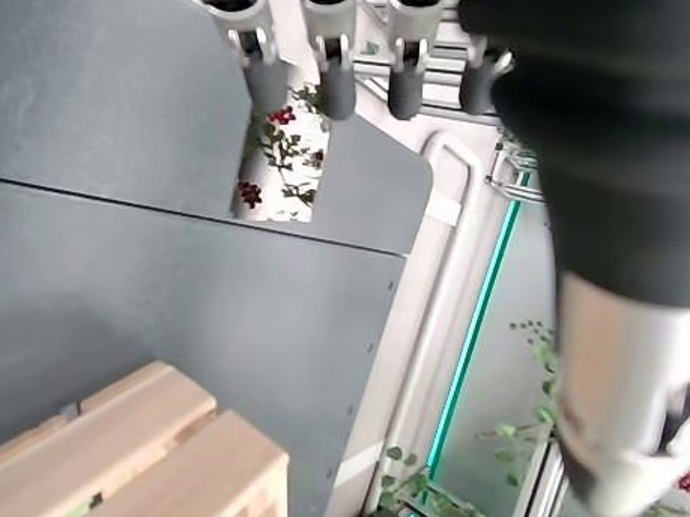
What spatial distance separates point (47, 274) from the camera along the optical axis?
330 millimetres

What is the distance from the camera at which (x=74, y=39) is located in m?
0.30

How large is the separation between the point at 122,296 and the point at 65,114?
0.14 metres

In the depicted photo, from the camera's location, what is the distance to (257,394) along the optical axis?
0.55 metres

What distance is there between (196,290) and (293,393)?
230 mm

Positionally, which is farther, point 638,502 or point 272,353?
point 272,353

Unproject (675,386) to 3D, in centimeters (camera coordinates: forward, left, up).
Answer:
(6.4, -4.6, -1.8)

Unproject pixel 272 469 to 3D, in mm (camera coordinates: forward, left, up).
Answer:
(308, 45, -133)

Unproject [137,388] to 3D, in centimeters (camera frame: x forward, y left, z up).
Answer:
(38.1, 15.7, -9.9)

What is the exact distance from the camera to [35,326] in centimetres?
33.5

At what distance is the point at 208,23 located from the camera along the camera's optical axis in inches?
14.35

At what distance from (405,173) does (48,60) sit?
46.4 cm

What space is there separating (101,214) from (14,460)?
0.17 m

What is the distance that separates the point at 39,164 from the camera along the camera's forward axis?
308 mm

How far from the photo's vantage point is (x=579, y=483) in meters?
0.09

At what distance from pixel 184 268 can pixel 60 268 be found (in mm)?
96

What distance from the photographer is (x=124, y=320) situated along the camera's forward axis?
385 mm

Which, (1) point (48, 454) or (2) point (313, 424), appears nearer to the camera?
(1) point (48, 454)

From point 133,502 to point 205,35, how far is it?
32.0 cm

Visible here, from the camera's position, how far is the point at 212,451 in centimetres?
32.1

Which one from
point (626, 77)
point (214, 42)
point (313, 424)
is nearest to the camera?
point (626, 77)

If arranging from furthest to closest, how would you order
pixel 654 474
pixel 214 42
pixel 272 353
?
pixel 272 353 > pixel 214 42 > pixel 654 474

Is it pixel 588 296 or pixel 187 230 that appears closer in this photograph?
pixel 588 296
